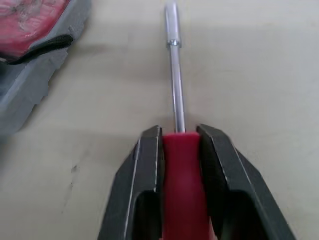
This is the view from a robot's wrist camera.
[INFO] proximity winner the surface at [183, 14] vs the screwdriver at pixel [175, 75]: The screwdriver at pixel [175, 75].
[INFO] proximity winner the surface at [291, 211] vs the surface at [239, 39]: The surface at [291, 211].
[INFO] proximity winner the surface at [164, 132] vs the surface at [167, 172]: The surface at [167, 172].
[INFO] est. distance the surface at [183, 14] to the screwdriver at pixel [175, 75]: 59 millimeters.
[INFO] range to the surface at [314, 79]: 113 millimeters.
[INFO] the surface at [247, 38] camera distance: 129 millimeters.
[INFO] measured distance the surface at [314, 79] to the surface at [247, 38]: 48 millimeters.
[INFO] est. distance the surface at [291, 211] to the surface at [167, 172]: 60 millimeters.
